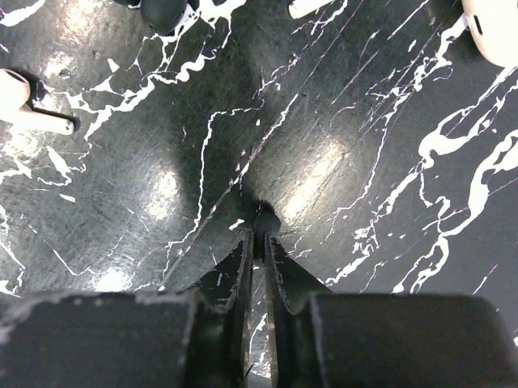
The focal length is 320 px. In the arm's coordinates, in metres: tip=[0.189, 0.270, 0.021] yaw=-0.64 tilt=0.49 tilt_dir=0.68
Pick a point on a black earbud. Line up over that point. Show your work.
Black earbud: at (163, 15)
Going straight down, the gripper lands at: (257, 234)
Gap right in the picture ≈ -0.032 m
Gap up in the picture ≈ 0.091 m
Picture right, in the arm's axes = (cos(yaw), sin(yaw)) = (cos(-0.64), sin(-0.64)) = (0.802, -0.597)
Picture up, in the arm's axes = (-sin(yaw), cos(yaw)) = (0.597, 0.802)
Move = gap right * picture right + gap up * picture up = -0.032 * (0.802, -0.597) + 0.091 * (0.597, 0.802) = (0.029, 0.092) m
Target = tip + move = (0.189, 0.270) + (0.029, 0.092) = (0.218, 0.362) m
Length of the move = sqrt(0.029^2 + 0.092^2) = 0.096 m
Lined up to begin with (within 0.02 m)? 0.096 >= 0.02, so no
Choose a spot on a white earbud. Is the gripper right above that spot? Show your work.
White earbud: at (14, 88)
Going straight down, the gripper lands at: (257, 234)
Gap right in the picture ≈ -0.087 m
Gap up in the picture ≈ 0.069 m
Picture right, in the arm's axes = (cos(yaw), sin(yaw)) = (cos(-0.64), sin(-0.64)) = (0.802, -0.597)
Picture up, in the arm's axes = (-sin(yaw), cos(yaw)) = (0.597, 0.802)
Move = gap right * picture right + gap up * picture up = -0.087 * (0.802, -0.597) + 0.069 * (0.597, 0.802) = (-0.029, 0.107) m
Target = tip + move = (0.189, 0.270) + (-0.029, 0.107) = (0.160, 0.377) m
Length of the move = sqrt((-0.029)^2 + 0.107^2) = 0.111 m
Lined up (within 0.02 m)? 0.111 >= 0.02, so no
